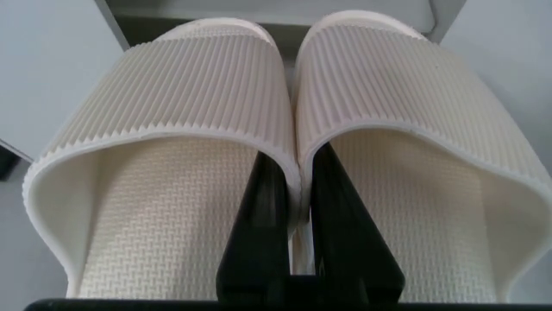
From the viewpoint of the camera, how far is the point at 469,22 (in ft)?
1.177

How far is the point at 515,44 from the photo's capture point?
0.377 meters

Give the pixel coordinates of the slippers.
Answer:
(180, 112)

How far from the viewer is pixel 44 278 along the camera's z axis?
0.461 m

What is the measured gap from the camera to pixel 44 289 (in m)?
0.450
